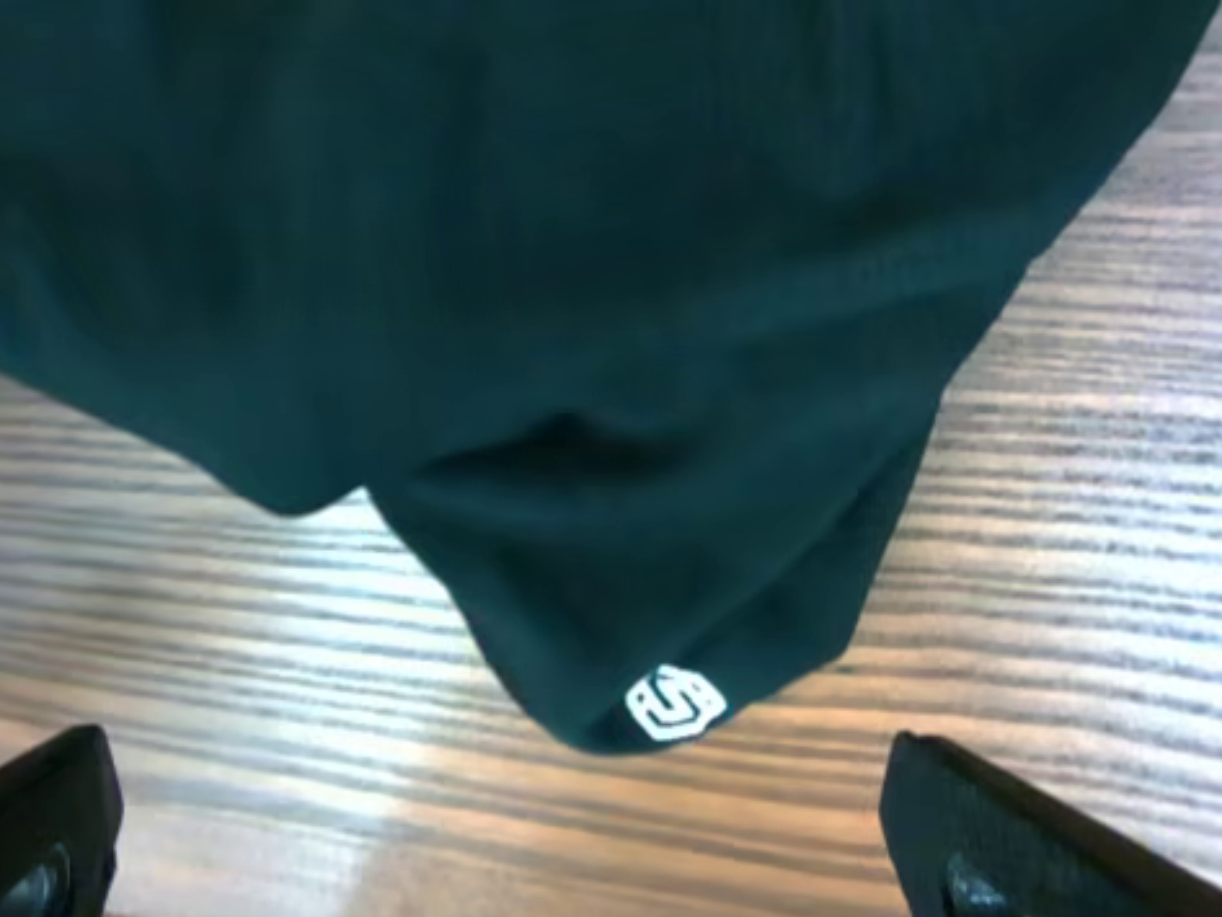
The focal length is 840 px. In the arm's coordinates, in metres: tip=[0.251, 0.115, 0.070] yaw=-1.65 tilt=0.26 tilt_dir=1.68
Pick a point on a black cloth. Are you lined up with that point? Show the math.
Black cloth: at (546, 267)
Where the gripper would land: (608, 508)
Gap right in the image: about -0.013 m
Gap up in the image: about 0.041 m
Image right, in the arm's axes = (cos(yaw), sin(yaw)) = (cos(-1.65), sin(-1.65)) = (-0.079, -0.997)
Image up, in the arm's axes = (-sin(yaw), cos(yaw)) = (0.997, -0.079)
Move = gap right * image right + gap up * image up = -0.013 * (-0.079, -0.997) + 0.041 * (0.997, -0.079) = (0.042, 0.010) m
Target = tip + move = (0.251, 0.115) + (0.042, 0.010) = (0.293, 0.125) m
Distance to move = sqrt(0.042^2 + 0.010^2) = 0.043 m
Lined up (within 0.02 m)? 0.043 >= 0.02, so no
